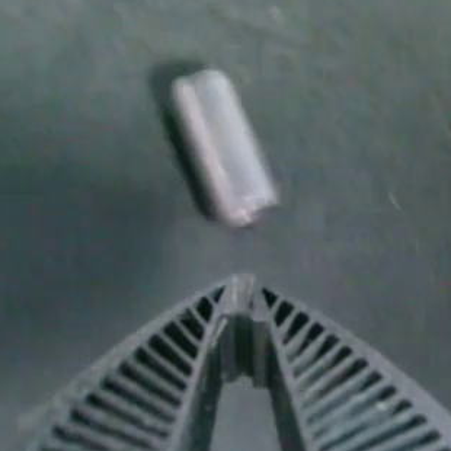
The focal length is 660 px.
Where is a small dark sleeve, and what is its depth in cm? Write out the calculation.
Pixel: (224, 146)
Edge pixels: (192, 75), (253, 223)
Size in pixels = √((253 - 192)² + (223 - 75)²) = 160 px
Real size ≈ 3.8 cm
Distance from the camera = focal length × real size / size in pixels = 660 × 3.8 / 160 = 15.7 cm
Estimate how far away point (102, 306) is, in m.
0.147
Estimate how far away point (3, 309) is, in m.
0.141
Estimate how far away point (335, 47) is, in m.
0.183
